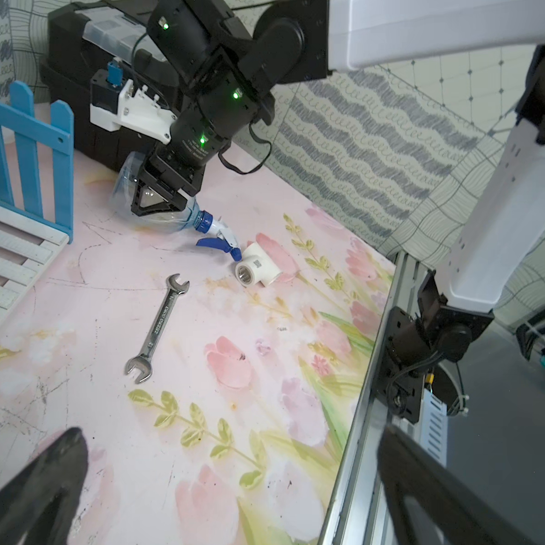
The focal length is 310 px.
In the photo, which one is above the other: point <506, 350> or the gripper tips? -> point <506, 350>
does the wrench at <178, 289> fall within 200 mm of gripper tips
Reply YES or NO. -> NO
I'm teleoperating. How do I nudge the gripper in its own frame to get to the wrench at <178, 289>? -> left by 7.2 cm, down by 12.5 cm, forward by 29.8 cm
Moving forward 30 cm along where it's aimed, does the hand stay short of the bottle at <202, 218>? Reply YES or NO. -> YES
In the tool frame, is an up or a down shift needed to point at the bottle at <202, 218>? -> down
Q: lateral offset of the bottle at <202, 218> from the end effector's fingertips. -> left by 4.3 cm
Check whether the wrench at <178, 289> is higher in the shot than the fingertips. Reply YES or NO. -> YES
